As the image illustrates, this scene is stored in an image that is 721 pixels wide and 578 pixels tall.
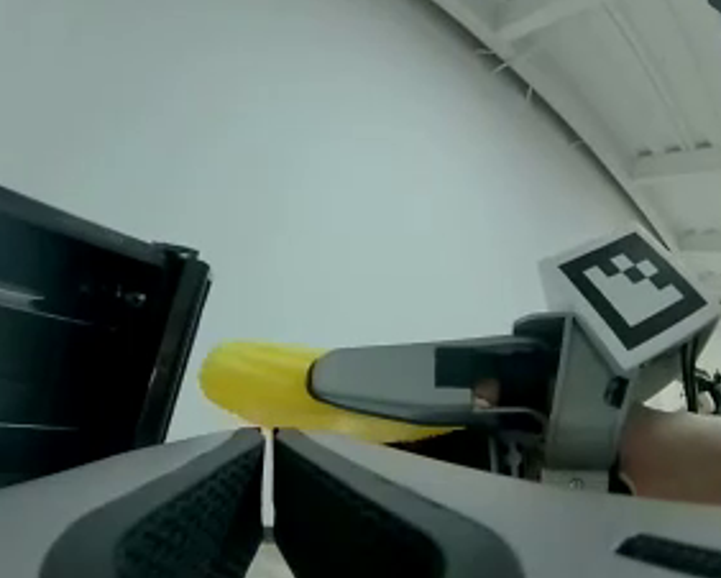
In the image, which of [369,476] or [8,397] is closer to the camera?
[369,476]

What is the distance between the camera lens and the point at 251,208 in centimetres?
133.0

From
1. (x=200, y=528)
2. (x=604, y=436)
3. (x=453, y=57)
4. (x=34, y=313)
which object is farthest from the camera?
(x=453, y=57)

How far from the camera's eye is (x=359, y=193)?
5.162 feet

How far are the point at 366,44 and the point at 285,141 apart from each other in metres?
0.671

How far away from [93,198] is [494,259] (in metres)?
1.887

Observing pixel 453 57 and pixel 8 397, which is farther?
pixel 453 57

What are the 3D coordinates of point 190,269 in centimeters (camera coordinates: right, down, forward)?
(-29.6, -2.9, 63.2)

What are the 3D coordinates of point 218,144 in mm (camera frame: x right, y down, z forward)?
(-494, -514, 1241)

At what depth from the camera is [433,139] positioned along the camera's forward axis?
1.792m

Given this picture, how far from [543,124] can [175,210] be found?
7.510ft

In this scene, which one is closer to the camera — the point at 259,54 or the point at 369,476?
the point at 369,476

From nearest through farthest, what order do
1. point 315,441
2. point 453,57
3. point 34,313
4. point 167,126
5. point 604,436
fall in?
1. point 315,441
2. point 604,436
3. point 34,313
4. point 167,126
5. point 453,57

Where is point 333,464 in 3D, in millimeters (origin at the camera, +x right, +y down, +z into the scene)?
(-5, 42, 90)

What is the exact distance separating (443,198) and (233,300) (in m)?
1.101

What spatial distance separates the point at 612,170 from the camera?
2.653 metres

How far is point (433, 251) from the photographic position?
181.7 centimetres

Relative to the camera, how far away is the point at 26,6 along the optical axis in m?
0.770

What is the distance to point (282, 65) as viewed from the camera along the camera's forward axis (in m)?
1.353

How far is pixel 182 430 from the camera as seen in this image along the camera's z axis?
1.229m

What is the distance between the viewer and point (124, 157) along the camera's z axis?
41.87 inches

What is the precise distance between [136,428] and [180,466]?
0.659 metres

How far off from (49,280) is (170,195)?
0.662 meters
